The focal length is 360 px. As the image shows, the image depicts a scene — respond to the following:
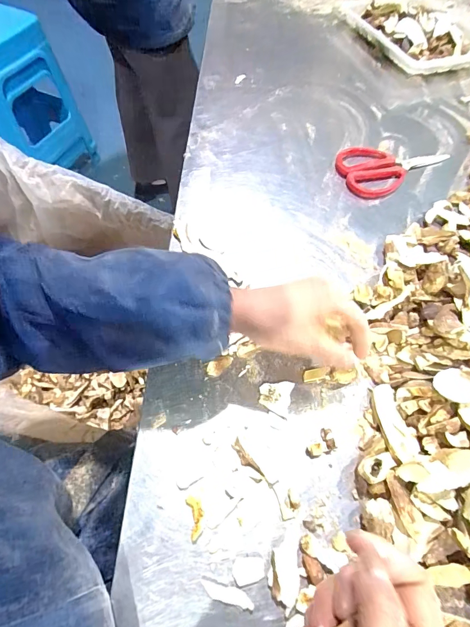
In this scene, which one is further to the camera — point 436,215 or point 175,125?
point 175,125

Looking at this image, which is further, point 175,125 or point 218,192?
point 175,125

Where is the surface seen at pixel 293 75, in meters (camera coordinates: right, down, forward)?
(0.101, -0.407, 0.615)

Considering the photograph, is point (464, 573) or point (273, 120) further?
point (273, 120)

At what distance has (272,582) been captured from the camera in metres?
0.27

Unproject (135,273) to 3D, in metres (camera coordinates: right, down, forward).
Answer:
(-0.075, -0.030, 0.270)

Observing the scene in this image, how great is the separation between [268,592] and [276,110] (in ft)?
2.00

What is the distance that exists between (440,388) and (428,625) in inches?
6.98

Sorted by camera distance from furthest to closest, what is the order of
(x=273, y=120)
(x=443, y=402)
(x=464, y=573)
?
(x=273, y=120)
(x=443, y=402)
(x=464, y=573)

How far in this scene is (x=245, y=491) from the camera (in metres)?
0.30

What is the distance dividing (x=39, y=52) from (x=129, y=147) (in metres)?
0.37

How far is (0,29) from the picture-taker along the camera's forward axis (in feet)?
3.70

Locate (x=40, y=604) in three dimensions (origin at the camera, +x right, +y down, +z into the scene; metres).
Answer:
(-0.109, 0.163, 0.201)

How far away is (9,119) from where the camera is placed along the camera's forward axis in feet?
4.11

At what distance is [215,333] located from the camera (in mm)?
276

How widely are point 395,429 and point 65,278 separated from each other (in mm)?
295

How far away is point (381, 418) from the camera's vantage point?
12.60 inches

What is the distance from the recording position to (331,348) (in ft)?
0.98

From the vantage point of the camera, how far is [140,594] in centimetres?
26.6

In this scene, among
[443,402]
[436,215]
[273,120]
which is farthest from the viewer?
[273,120]

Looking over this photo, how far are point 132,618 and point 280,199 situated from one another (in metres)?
0.45

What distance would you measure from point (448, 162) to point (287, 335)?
41.5 centimetres

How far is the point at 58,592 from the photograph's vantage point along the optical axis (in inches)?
8.33
